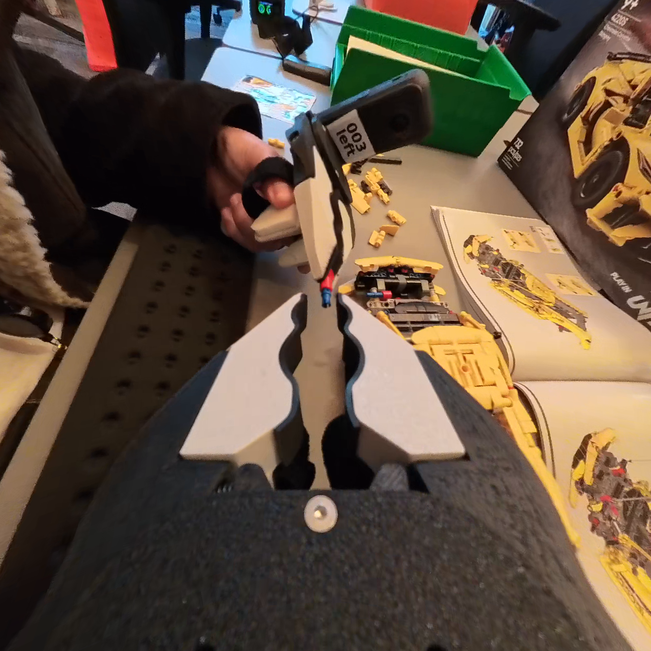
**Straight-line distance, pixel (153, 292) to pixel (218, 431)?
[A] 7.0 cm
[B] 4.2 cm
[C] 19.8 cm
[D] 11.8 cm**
C

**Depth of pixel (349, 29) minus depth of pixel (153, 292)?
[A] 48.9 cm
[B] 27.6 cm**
B

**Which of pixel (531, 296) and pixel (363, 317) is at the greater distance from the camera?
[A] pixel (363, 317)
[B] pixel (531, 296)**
B

